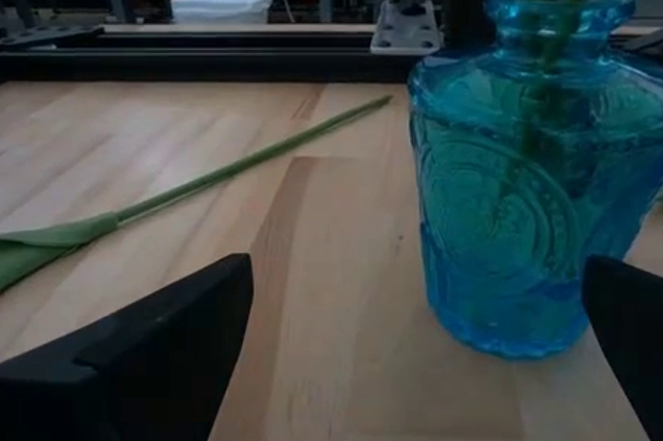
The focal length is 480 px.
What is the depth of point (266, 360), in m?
0.142
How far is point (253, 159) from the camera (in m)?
0.244
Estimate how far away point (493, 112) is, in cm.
10.4
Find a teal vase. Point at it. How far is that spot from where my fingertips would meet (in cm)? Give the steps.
Where the fingertips would meet: pixel (428, 280), depth: about 11.0 cm
Teal vase: pixel (552, 119), depth: about 10.0 cm
Ahead = object depth - fingertip depth = 10.0 - 11.0 = -1.0 cm
Right of the fingertips: about 2.5 cm
Down from the fingertips: about -3.5 cm
Total distance = sqrt(ahead^2 + right^2 + down^2) = sqrt((-1.0)^2 + 2.5^2 + (-3.5)^2) = 4.4 cm
